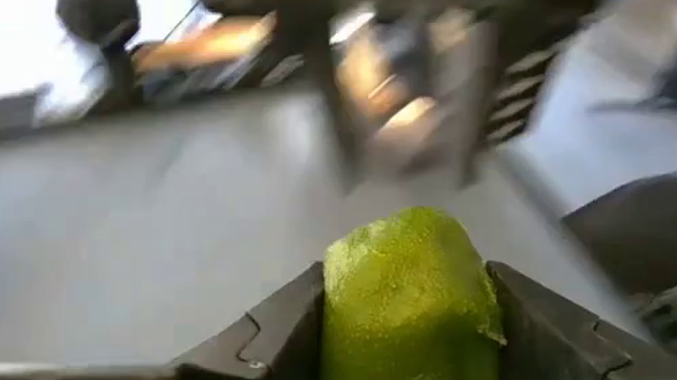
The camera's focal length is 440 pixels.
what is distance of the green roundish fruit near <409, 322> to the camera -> Around 7.9 centimetres
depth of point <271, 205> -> Around 42.5 centimetres
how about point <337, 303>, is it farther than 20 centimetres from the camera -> No
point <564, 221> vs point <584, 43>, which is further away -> Point <584, 43>
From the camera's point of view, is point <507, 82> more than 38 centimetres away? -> No
